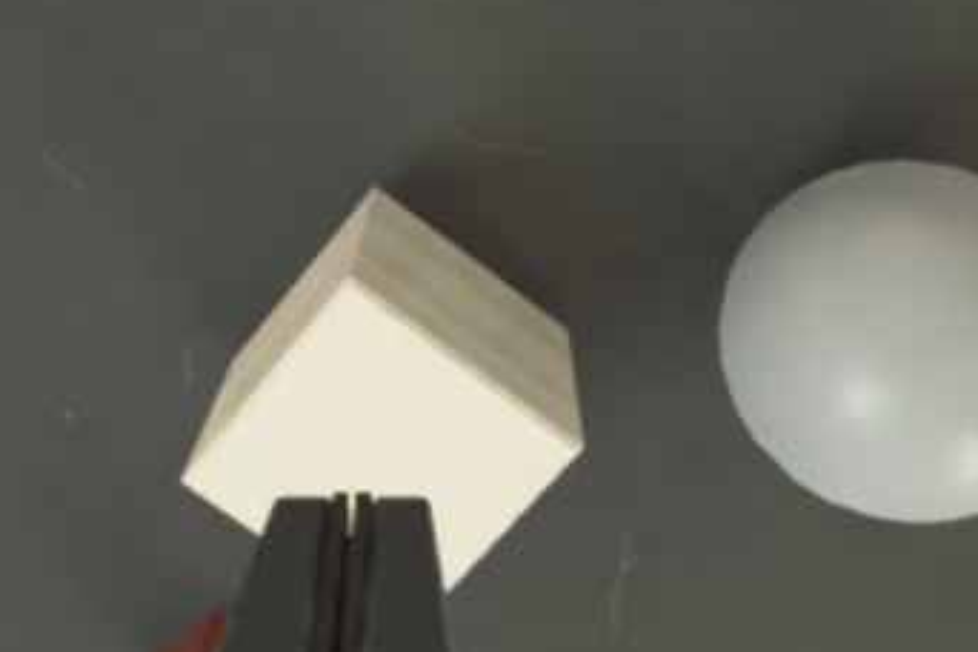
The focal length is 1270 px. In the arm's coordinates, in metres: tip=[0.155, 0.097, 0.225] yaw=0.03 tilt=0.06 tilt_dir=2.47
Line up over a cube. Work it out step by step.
Cube: pixel (396, 390)
Where the gripper would land: (414, 185)
Offset right in the picture ≈ -0.001 m
Offset up in the picture ≈ -0.022 m
Picture right, in the arm's axes = (cos(yaw), sin(yaw)) = (cos(0.03), sin(0.03)) = (1.000, 0.030)
Picture up, in the arm's axes = (-sin(yaw), cos(yaw)) = (-0.030, 1.000)
Move = offset right × picture right + offset up × picture up = -0.001 × (1.000, 0.030) + (-0.022) × (-0.030, 1.000) = (0.000, -0.022) m
Goal = tip + move = (0.155, 0.097) + (0.000, -0.022) = (0.155, 0.075) m
Length of the move = √(0.000² + (-0.022)²) = 0.022 m
Lined up before the move (within 0.02 m)? 0.022 ≥ 0.02, so no
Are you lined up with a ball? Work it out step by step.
Ball: pixel (910, 341)
Where the gripper would land: (414, 185)
Offset right in the picture ≈ 0.085 m
Offset up in the picture ≈ -0.007 m
Picture right, in the arm's axes = (cos(yaw), sin(yaw)) = (cos(0.03), sin(0.03)) = (1.000, 0.030)
Picture up, in the arm's axes = (-sin(yaw), cos(yaw)) = (-0.030, 1.000)
Move = offset right × picture right + offset up × picture up = 0.085 × (1.000, 0.030) + (-0.007) × (-0.030, 1.000) = (0.085, -0.004) m
Goal = tip + move = (0.155, 0.097) + (0.085, -0.004) = (0.240, 0.093) m
Length of the move = √(0.085² + (-0.004)²) = 0.085 m
Lined up (within 0.02 m)? 0.085 ≥ 0.02, so no
